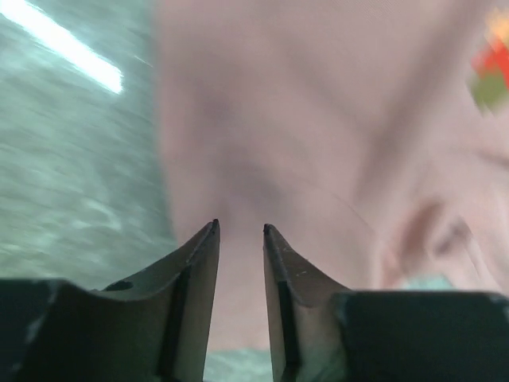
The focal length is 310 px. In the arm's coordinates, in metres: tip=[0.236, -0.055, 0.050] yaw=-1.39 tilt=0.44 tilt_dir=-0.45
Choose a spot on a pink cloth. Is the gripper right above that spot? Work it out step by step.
Pink cloth: pixel (322, 119)
Spot straight below the gripper: (224, 186)
Offset right in the image ≈ 0.058 m
Offset up in the image ≈ 0.037 m
Image right, in the arm's axes = (cos(yaw), sin(yaw)) = (cos(-1.39), sin(-1.39)) = (0.180, -0.984)
Image up, in the arm's axes = (-sin(yaw), cos(yaw)) = (0.984, 0.180)
Move = offset right · image right + offset up · image up = 0.058 · (0.180, -0.984) + 0.037 · (0.984, 0.180) = (0.047, -0.050) m
New position = tip + move = (0.236, -0.055) + (0.047, -0.050) = (0.283, -0.105) m
Distance to move = √(0.047² + (-0.050)²) = 0.069 m
Lined up (within 0.02 m)? 0.069 ≥ 0.02, so no
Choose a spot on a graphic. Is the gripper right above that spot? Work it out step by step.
Graphic: pixel (490, 64)
Spot straight below the gripper: (224, 186)
Offset right in the image ≈ 0.159 m
Offset up in the image ≈ 0.065 m
Image right, in the arm's axes = (cos(yaw), sin(yaw)) = (cos(-1.39), sin(-1.39)) = (0.180, -0.984)
Image up, in the arm's axes = (-sin(yaw), cos(yaw)) = (0.984, 0.180)
Move = offset right · image right + offset up · image up = 0.159 · (0.180, -0.984) + 0.065 · (0.984, 0.180) = (0.093, -0.145) m
New position = tip + move = (0.236, -0.055) + (0.093, -0.145) = (0.329, -0.200) m
Distance to move = √(0.093² + (-0.145)²) = 0.172 m
Lined up (within 0.02 m)? 0.172 ≥ 0.02, so no
